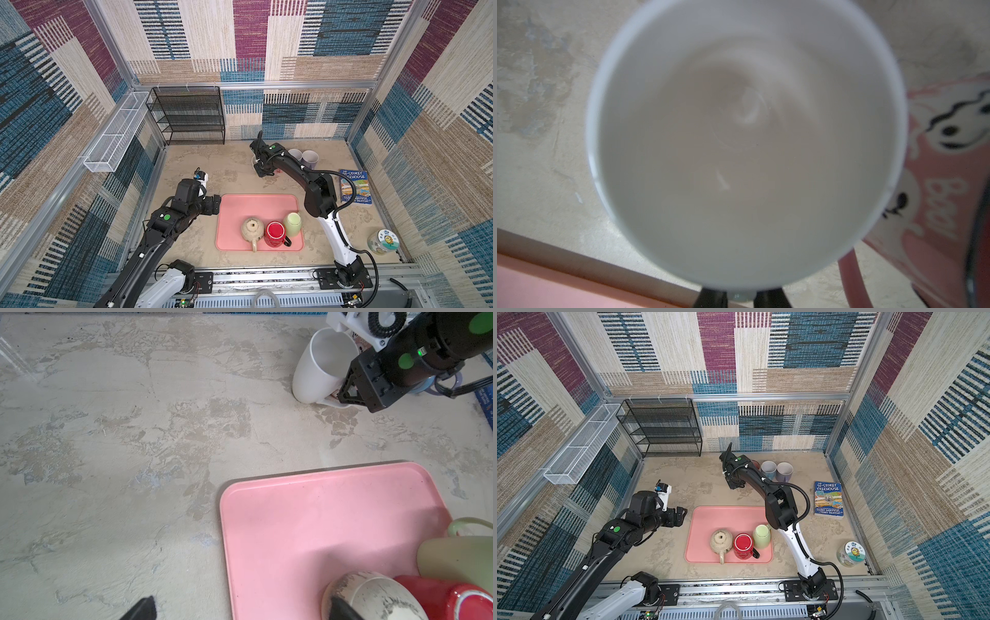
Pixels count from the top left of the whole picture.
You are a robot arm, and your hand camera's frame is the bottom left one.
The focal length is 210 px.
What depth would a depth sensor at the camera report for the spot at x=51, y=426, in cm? Roughly 32 centimeters.
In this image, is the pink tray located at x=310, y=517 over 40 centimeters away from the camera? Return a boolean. false
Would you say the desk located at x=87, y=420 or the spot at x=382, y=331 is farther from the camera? I'd go with the desk located at x=87, y=420.
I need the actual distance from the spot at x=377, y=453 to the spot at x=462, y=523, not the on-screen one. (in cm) Approximately 15 centimeters.
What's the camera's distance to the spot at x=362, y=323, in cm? The depth is 25 centimeters.
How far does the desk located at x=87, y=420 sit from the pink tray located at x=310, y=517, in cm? Approximately 38 centimeters.
